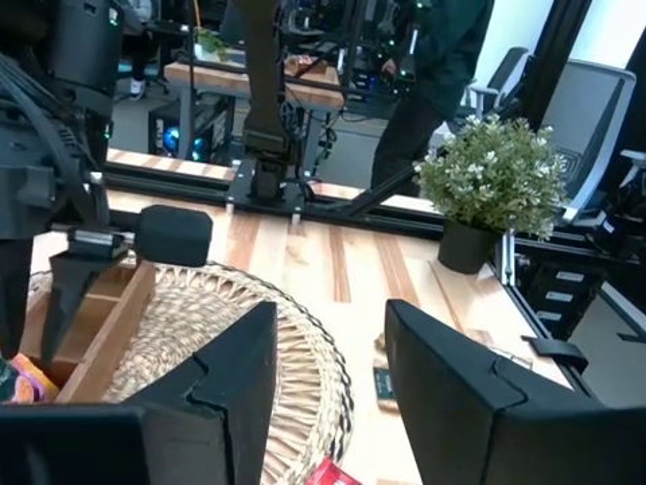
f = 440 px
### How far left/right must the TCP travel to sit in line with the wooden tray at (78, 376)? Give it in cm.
16.5 to the left

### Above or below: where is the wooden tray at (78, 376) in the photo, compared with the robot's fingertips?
below

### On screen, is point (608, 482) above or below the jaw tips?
below

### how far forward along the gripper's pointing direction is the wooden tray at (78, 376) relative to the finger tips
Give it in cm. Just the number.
16.2

